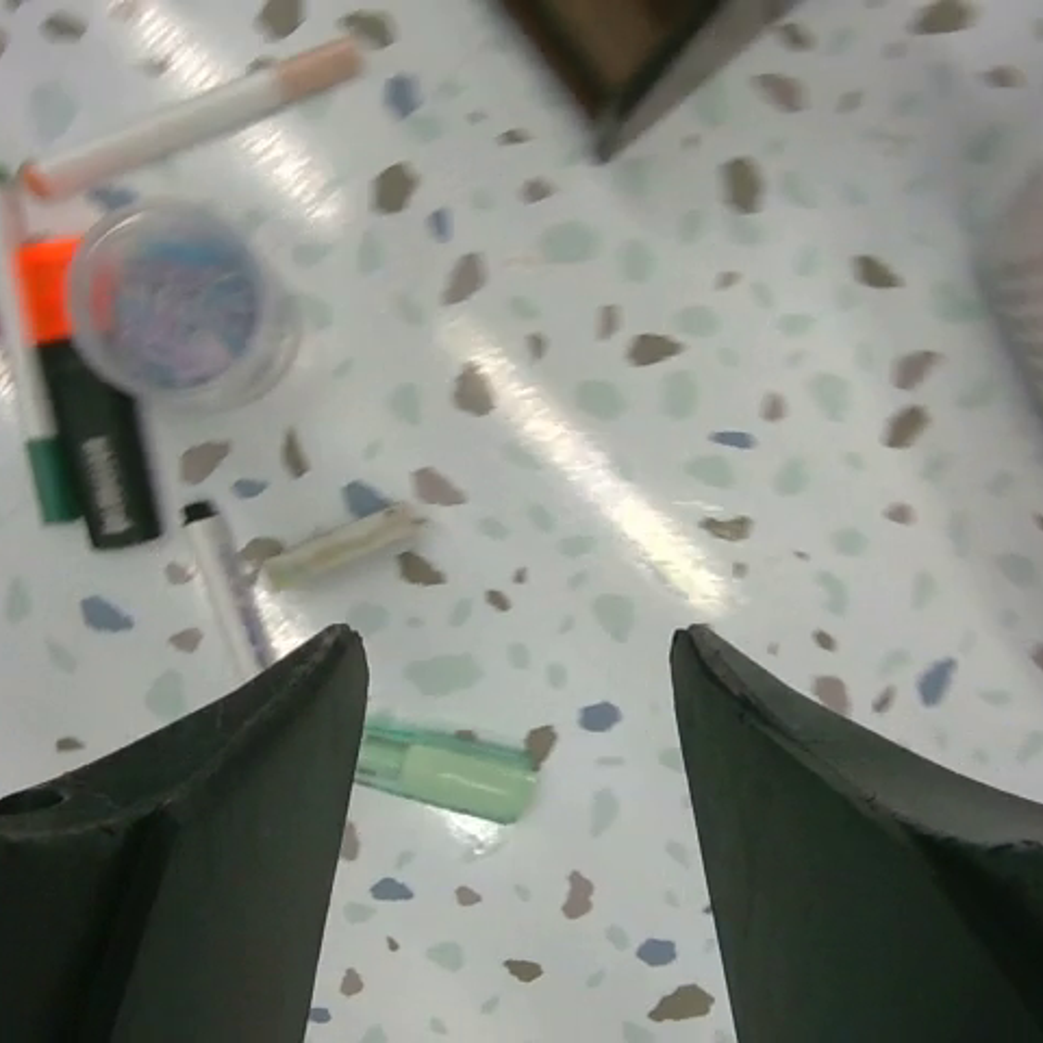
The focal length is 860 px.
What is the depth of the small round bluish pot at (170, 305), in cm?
25.9
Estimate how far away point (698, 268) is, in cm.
32.1
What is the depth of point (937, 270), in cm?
33.1
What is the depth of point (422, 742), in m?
0.314
